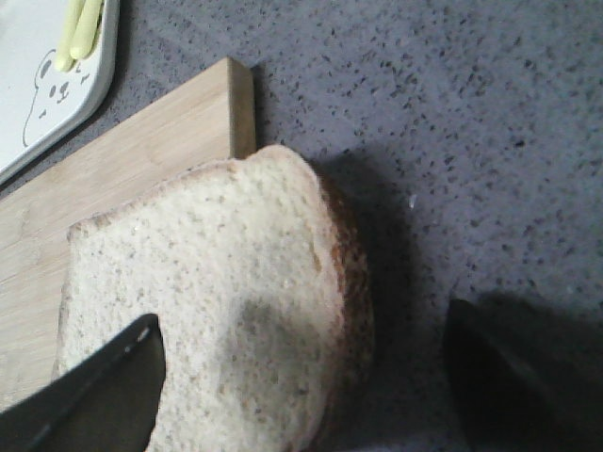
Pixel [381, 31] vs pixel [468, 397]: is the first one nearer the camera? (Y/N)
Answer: N
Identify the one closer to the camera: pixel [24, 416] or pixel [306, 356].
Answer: pixel [24, 416]
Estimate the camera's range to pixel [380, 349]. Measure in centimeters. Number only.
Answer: 14.5
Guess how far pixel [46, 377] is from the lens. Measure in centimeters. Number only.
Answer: 22.5
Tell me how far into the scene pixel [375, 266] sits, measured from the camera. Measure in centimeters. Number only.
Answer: 15.4
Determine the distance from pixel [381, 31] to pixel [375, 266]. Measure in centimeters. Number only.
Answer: 9.4
